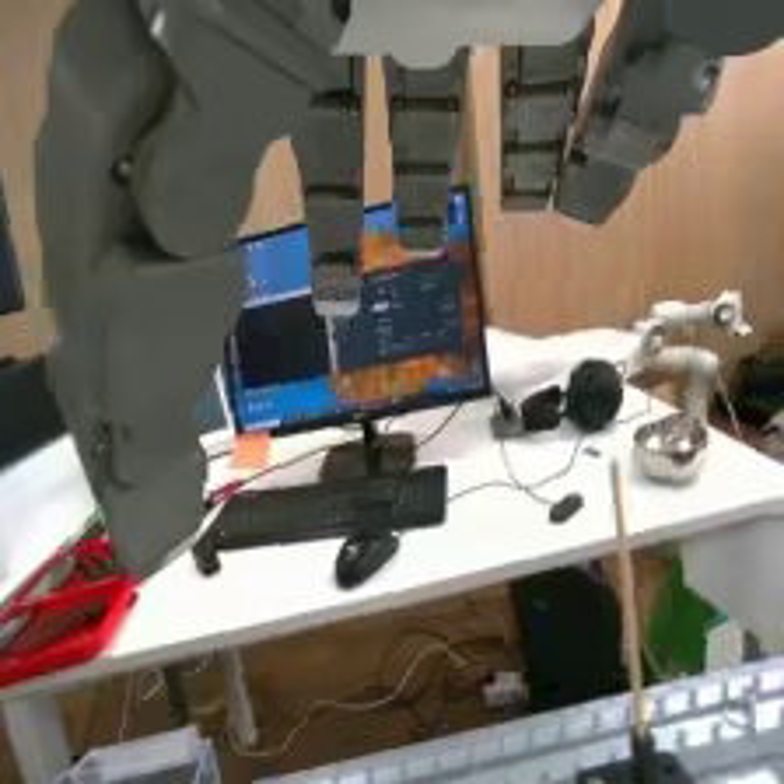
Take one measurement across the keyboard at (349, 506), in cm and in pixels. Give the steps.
Real span ~ 43.6 cm
Edge pixels: (204, 537), (444, 487)
Span in pixels = sqrt((444 - 204)**2 + (537 - 487)**2) = 245 px
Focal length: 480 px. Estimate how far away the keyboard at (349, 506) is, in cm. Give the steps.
Distance = focal length * real span / span in pixels = 480 * 43.6 / 245 = 85.4 cm
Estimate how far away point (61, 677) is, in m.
0.64
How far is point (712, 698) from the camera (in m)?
0.36
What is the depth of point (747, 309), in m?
2.69
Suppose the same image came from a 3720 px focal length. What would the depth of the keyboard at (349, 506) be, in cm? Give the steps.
Distance = focal length * real span / span in pixels = 3720 * 43.6 / 245 = 662.0 cm
